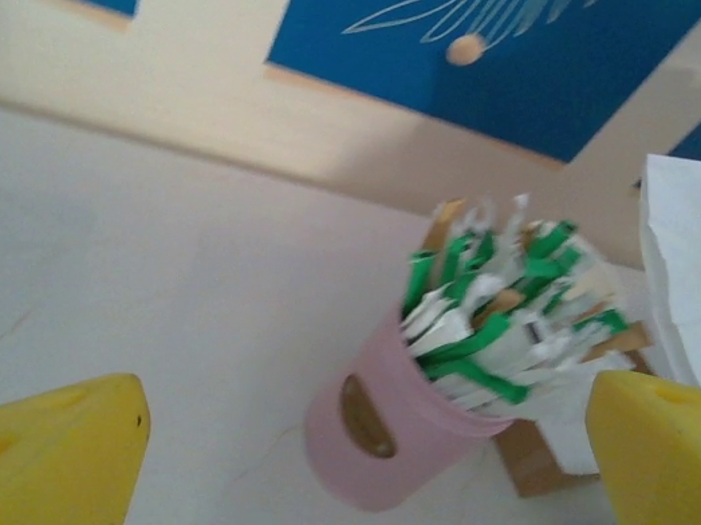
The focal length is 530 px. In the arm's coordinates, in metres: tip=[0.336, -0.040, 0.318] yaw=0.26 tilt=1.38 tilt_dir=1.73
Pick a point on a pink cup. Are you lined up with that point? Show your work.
Pink cup: pixel (367, 464)
Where the gripper would land, going straight down: below the picture
Gap right in the picture ≈ 0.116 m
Gap up in the picture ≈ 0.114 m
Picture right, in the arm's axes = (cos(yaw), sin(yaw)) = (cos(0.26), sin(0.26)) = (0.966, 0.257)
Picture up, in the arm's axes = (-sin(yaw), cos(yaw)) = (-0.257, 0.966)
Move = gap right · picture right + gap up · picture up = 0.116 · (0.966, 0.257) + 0.114 · (-0.257, 0.966) = (0.083, 0.140) m
New position = tip + move = (0.336, -0.040) + (0.083, 0.140) = (0.419, 0.100) m
Distance to move = √(0.083² + 0.140²) = 0.163 m
Lined up (within 0.02 m)? 0.163 ≥ 0.02, so no
